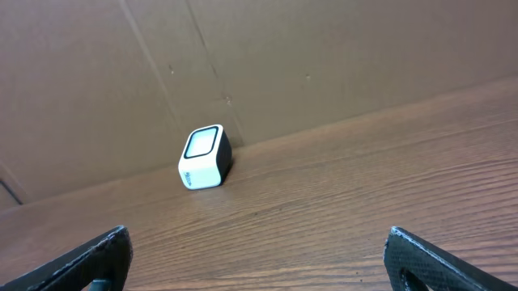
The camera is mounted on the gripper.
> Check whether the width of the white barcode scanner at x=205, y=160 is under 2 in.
no
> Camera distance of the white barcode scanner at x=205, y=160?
20.2 in
